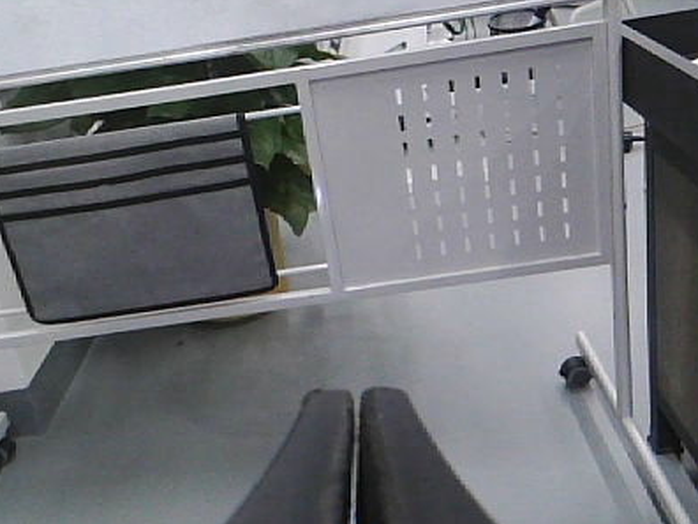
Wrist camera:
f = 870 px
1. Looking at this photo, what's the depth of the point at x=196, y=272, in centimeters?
~142.1 cm
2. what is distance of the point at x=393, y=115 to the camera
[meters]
~1.281 m
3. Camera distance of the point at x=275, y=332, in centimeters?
~228.5 cm
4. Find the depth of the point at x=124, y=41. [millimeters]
~1233 mm
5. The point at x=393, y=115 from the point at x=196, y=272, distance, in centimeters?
~41.6 cm
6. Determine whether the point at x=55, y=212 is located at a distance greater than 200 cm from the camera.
no
